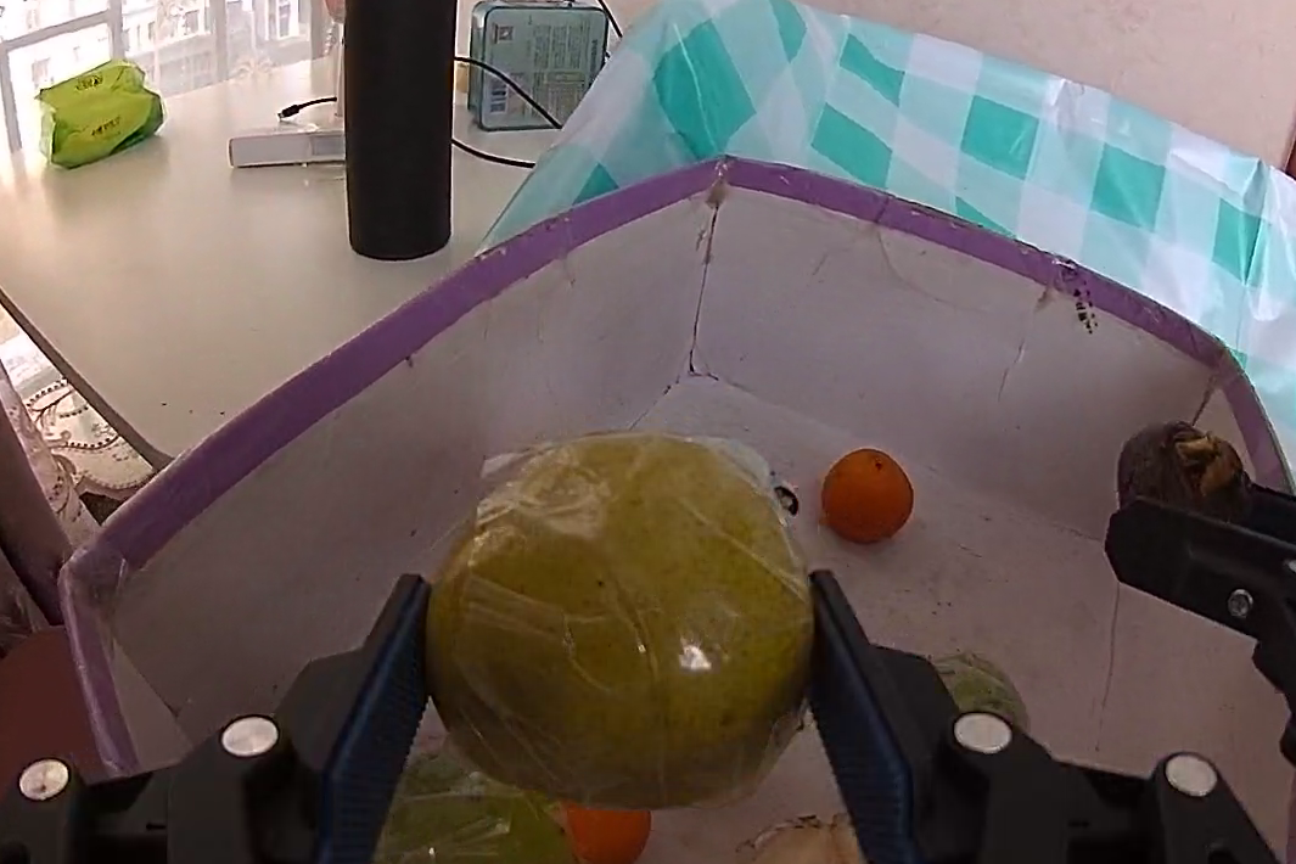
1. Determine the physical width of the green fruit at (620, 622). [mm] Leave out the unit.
53
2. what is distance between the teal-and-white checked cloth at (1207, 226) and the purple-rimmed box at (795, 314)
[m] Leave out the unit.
0.407
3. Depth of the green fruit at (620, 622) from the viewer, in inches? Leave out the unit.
3.6
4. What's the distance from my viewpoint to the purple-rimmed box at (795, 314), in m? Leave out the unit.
0.345
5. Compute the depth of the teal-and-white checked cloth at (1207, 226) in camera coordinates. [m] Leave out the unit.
0.447
